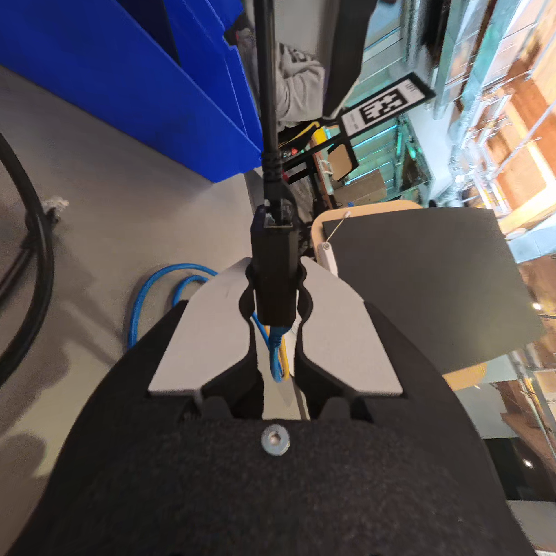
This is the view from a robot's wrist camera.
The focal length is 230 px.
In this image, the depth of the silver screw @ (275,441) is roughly 5 centimeters.
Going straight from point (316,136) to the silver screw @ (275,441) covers 334 centimeters.
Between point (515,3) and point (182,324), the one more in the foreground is point (182,324).
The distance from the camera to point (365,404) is 6 centimeters.
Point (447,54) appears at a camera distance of 351 centimeters.
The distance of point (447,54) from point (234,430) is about 549 centimeters.
